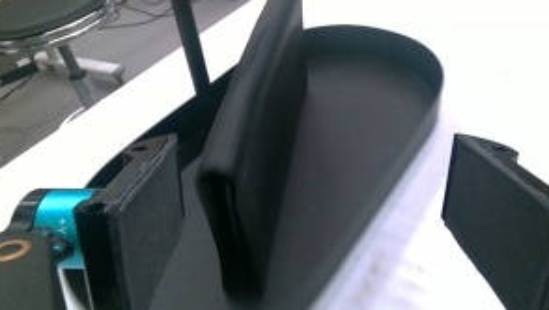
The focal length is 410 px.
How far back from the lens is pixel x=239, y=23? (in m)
Roughly 0.476 metres.
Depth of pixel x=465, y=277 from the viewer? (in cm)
Roughly 20.3 centimetres.
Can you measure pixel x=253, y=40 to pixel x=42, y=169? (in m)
Roughly 0.221 metres.
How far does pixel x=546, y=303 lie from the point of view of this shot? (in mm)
Roughly 72 millimetres.
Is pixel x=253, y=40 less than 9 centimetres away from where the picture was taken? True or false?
False.
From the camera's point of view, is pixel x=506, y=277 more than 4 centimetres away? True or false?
True.
